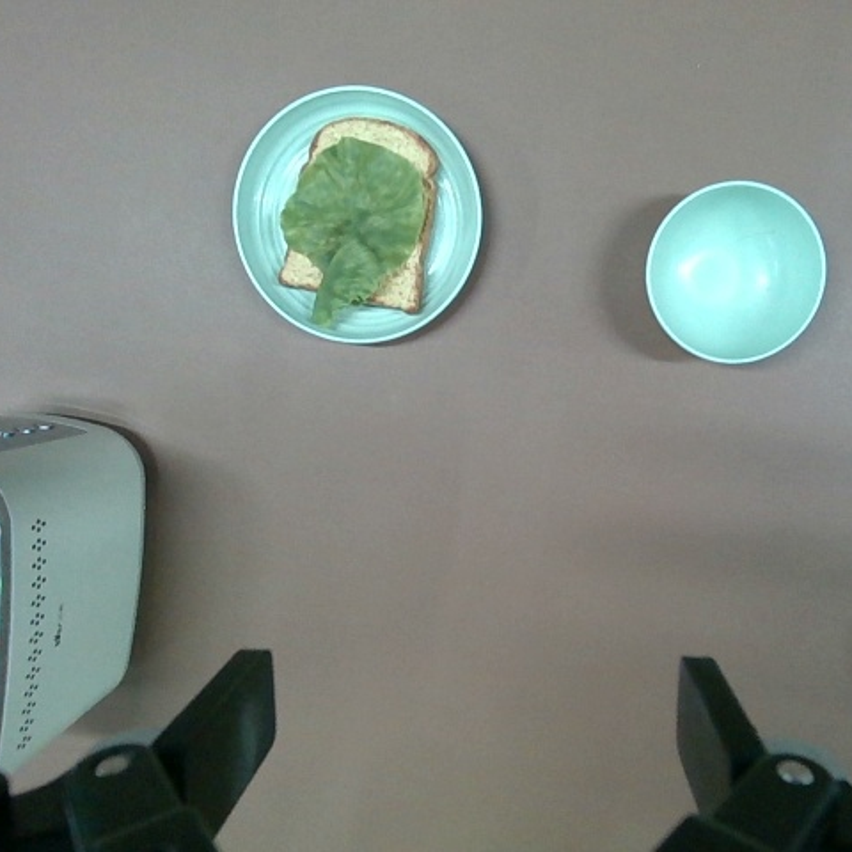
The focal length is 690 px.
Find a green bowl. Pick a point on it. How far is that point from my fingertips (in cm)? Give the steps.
Where the fingertips would meet: at (477, 693), depth ≈ 16.4 cm
Green bowl: at (737, 256), depth ≈ 55.7 cm
Forward = object depth - fingertip depth = 55.7 - 16.4 = 39.3 cm
Right of the fingertips ≈ 18.7 cm
Down from the fingertips ≈ -20.6 cm
Straight-line distance = sqrt(forward^2 + right^2 + down^2) = sqrt(39.3^2 + 18.7^2 + (-20.6)^2) = 48.2 cm
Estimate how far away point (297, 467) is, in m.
0.596
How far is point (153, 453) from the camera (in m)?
0.597
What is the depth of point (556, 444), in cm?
58.8
